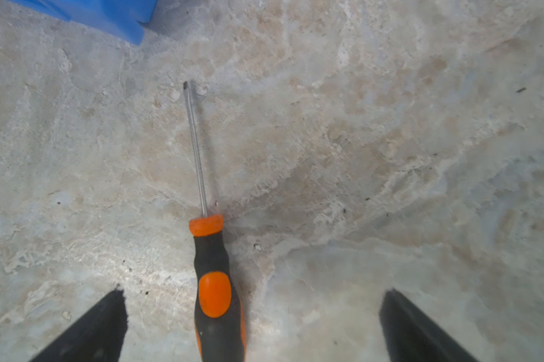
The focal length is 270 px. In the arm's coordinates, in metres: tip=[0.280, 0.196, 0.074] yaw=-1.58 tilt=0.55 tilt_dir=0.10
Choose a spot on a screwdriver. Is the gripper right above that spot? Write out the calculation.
Screwdriver: pixel (219, 323)
Where the gripper would land: (264, 253)
Gap right in the image ≈ -0.021 m
Gap up in the image ≈ -0.025 m
Image right, in the arm's axes = (cos(yaw), sin(yaw)) = (cos(-1.58), sin(-1.58)) = (-0.009, -1.000)
Image up, in the arm's axes = (-sin(yaw), cos(yaw)) = (1.000, -0.009)
Move = gap right * image right + gap up * image up = -0.021 * (-0.009, -1.000) + (-0.025) * (1.000, -0.009) = (-0.025, 0.021) m
Goal = tip + move = (0.280, 0.196) + (-0.025, 0.021) = (0.255, 0.217) m
Distance to move = sqrt((-0.025)^2 + 0.021^2) = 0.033 m
Lined up (within 0.02 m)? 0.033 >= 0.02, so no
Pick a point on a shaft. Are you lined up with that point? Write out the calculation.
Shaft: pixel (187, 87)
Where the gripper would land: (264, 253)
Gap right in the image ≈ -0.043 m
Gap up in the image ≈ 0.090 m
Image right, in the arm's axes = (cos(yaw), sin(yaw)) = (cos(-1.58), sin(-1.58)) = (-0.009, -1.000)
Image up, in the arm's axes = (-sin(yaw), cos(yaw)) = (1.000, -0.009)
Move = gap right * image right + gap up * image up = -0.043 * (-0.009, -1.000) + 0.090 * (1.000, -0.009) = (0.090, 0.042) m
Goal = tip + move = (0.280, 0.196) + (0.090, 0.042) = (0.370, 0.238) m
Distance to move = sqrt(0.090^2 + 0.042^2) = 0.099 m
Lined up (within 0.02 m)? 0.099 >= 0.02, so no
